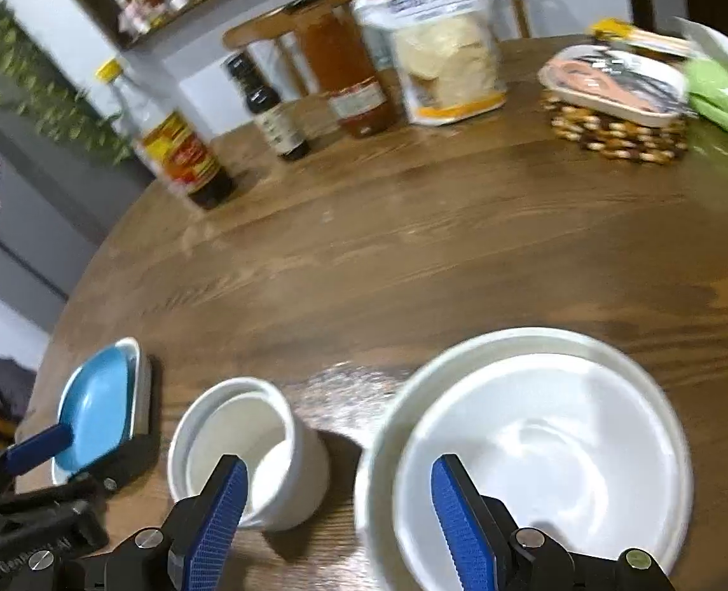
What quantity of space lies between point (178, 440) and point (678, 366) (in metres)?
0.303

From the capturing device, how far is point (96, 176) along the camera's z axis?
1154 millimetres

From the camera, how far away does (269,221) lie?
1.336ft

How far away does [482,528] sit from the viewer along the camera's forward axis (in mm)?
74

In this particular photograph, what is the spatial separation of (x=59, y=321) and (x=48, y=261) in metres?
0.937

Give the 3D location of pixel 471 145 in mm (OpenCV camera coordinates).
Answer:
(108, -154, 366)

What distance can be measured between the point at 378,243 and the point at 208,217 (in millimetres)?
266

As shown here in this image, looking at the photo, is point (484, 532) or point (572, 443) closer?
point (484, 532)

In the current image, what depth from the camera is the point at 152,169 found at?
144.0 centimetres

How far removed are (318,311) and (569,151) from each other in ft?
0.900

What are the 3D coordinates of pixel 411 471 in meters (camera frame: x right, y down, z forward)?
(0.021, 0.075, 0.156)

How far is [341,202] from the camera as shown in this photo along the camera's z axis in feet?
1.242

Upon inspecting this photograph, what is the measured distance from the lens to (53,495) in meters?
0.102

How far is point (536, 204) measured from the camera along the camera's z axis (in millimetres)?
290

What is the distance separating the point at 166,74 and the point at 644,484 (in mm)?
1702

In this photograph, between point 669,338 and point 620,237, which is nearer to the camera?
point 669,338

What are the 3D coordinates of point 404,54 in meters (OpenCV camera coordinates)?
(0.044, -0.249, 0.347)

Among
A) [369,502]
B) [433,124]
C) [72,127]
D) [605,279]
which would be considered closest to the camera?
[369,502]

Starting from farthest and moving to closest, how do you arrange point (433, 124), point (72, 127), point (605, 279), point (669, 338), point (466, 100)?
point (72, 127) > point (433, 124) > point (466, 100) > point (605, 279) > point (669, 338)

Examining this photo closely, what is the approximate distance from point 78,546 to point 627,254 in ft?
1.162

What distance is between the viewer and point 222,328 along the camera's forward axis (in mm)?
333

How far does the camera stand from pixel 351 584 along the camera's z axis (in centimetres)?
17.2

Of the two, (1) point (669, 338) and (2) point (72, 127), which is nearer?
(1) point (669, 338)
